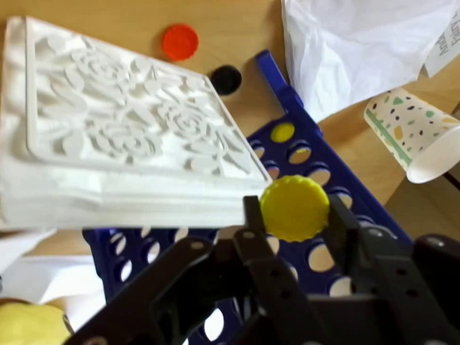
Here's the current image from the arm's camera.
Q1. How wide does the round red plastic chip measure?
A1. Approximately 3.1 cm.

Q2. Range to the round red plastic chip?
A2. I'd say 30.7 cm.

